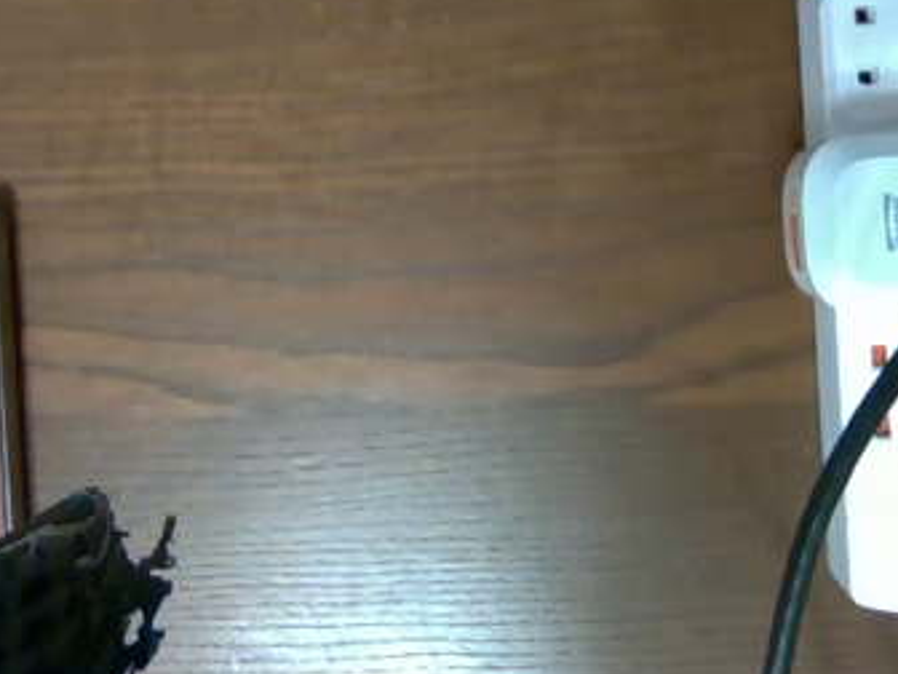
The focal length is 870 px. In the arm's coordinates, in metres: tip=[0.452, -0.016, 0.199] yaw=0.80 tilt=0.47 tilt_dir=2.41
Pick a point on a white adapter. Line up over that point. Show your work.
White adapter: pixel (896, 231)
Where the gripper would land: (541, 347)
Gap right in the picture ~ 0.097 m
Gap up in the picture ~ 0.038 m
Picture right, in the arm's axes = (cos(yaw), sin(yaw)) = (cos(0.80), sin(0.80)) = (0.697, 0.717)
Picture up, in the arm's axes = (-sin(yaw), cos(yaw)) = (-0.717, 0.697)
Move = gap right * picture right + gap up * picture up = 0.097 * (0.697, 0.717) + 0.038 * (-0.717, 0.697) = (0.040, 0.096) m
New position = tip + move = (0.452, -0.016) + (0.040, 0.096) = (0.492, 0.080) m
Length of the move = sqrt(0.040**2 + 0.096**2) = 0.104 m
Already lined up (within 0.02 m)? 0.104 >= 0.02, so no
